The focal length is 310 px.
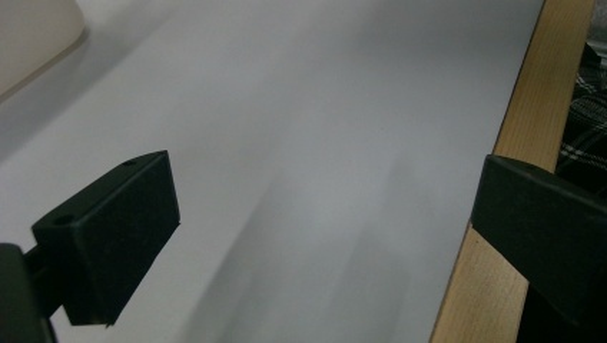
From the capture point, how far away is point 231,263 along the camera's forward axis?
12.3 cm

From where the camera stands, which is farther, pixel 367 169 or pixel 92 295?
pixel 367 169

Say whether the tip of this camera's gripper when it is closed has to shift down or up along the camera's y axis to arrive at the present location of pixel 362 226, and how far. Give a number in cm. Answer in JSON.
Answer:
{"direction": "down", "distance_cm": 2.1}

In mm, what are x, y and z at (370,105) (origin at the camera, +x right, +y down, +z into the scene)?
(34, -34, 158)

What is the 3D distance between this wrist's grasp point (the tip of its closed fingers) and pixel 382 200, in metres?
0.034

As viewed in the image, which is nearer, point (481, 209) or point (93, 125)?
point (481, 209)

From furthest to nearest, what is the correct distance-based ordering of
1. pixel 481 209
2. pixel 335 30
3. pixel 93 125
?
pixel 335 30
pixel 93 125
pixel 481 209

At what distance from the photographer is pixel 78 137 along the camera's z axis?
0.518 feet

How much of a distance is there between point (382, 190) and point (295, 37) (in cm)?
10.9

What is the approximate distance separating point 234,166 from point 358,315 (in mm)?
82

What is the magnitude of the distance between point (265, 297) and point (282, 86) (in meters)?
0.106

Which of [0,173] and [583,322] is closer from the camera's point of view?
[583,322]

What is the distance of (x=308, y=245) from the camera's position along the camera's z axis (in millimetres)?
125

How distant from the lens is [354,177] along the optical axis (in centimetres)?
13.9

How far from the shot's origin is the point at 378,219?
0.423 ft

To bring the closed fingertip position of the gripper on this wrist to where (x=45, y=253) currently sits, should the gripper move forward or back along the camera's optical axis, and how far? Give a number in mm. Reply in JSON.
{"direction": "back", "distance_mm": 54}

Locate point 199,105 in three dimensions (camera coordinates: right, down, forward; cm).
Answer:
(-5.5, -3.5, 16.4)

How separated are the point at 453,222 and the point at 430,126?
4.8 cm

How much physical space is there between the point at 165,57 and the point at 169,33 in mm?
21

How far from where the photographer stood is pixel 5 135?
161 mm

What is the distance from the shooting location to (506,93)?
15.7 centimetres

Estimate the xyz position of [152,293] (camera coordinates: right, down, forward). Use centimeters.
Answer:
(-5.8, 4.7, 11.9)

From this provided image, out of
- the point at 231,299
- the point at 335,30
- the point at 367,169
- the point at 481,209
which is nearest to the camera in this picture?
the point at 481,209

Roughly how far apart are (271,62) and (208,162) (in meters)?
0.070

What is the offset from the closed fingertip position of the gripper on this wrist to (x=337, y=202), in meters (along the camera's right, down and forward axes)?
(0.004, 0.011, 0.022)

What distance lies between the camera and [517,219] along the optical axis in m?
0.076

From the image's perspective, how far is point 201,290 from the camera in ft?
0.390
